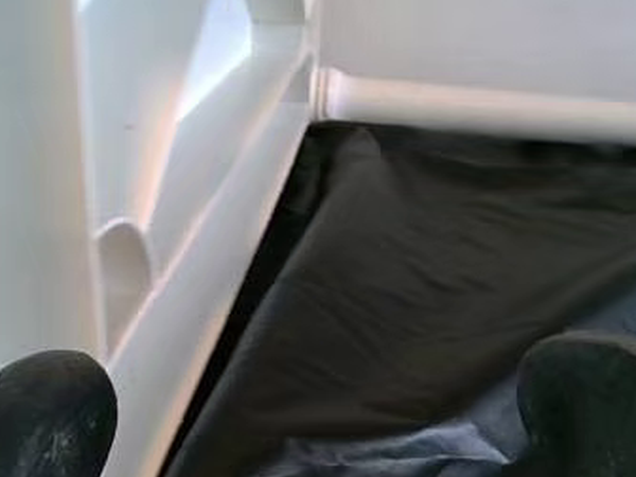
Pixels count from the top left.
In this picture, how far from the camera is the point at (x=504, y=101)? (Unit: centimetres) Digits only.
49.9

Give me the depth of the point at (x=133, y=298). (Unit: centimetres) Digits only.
18.4

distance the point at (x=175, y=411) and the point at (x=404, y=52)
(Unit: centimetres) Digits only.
38.6

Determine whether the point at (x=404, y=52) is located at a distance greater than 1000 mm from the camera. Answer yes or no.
No.

